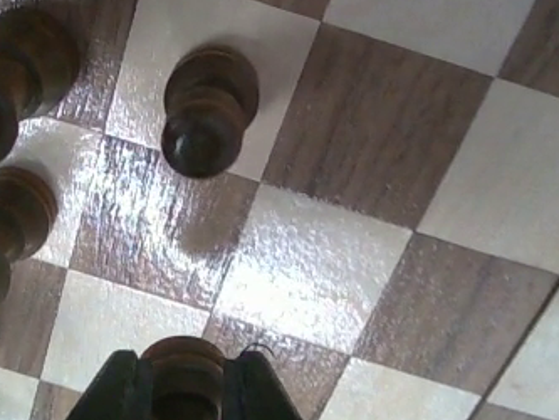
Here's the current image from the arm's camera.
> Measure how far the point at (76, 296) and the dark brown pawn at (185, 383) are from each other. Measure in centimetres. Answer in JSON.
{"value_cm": 4.2}
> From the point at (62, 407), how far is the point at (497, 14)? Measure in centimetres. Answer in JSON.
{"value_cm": 11.7}
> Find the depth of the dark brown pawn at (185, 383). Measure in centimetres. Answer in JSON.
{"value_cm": 9.9}
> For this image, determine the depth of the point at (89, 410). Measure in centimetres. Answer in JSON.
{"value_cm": 7.3}
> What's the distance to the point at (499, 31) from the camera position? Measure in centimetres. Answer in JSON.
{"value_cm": 10.8}
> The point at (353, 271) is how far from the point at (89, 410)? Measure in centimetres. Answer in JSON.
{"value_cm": 6.7}
